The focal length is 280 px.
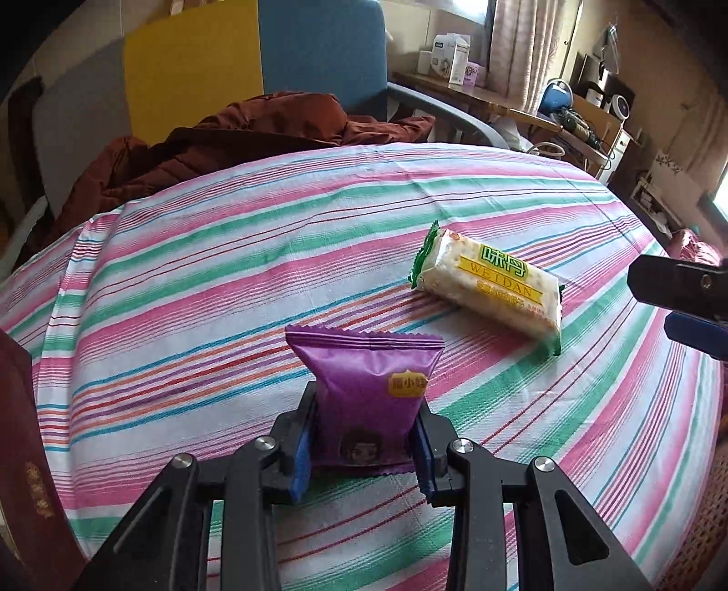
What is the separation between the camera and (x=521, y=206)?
9.64 inches

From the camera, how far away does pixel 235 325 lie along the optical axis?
13.9 centimetres

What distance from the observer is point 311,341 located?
91mm

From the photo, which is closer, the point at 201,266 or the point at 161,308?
the point at 161,308

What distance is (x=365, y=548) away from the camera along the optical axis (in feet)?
0.278

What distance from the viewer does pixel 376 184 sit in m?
0.229

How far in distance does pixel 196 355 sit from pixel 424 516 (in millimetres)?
133

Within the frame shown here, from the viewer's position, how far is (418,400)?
88mm

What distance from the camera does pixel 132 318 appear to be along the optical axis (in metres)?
0.132

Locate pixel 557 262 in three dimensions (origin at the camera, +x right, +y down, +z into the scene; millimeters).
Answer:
(173, -49, 201)

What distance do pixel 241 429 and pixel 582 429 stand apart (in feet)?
0.607

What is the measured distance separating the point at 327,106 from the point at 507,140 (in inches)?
29.59

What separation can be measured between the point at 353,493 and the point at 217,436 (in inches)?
2.55

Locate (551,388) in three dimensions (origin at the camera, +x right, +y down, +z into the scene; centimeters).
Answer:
(11.1, 4.1, 13.4)

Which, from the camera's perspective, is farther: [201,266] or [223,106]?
[223,106]

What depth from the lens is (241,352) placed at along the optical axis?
0.430 ft

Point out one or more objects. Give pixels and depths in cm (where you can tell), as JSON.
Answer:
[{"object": "striped tablecloth", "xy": [228, 273], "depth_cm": 15.9}, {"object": "purple snack packet", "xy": [369, 391], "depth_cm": 8.5}, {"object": "green-edged Weidan cracker pack", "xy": [492, 284], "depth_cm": 15.0}, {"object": "brown jacket", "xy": [237, 137], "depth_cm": 28.3}, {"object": "dark red booklet", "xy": [27, 455]}]

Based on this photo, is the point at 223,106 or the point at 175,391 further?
the point at 223,106
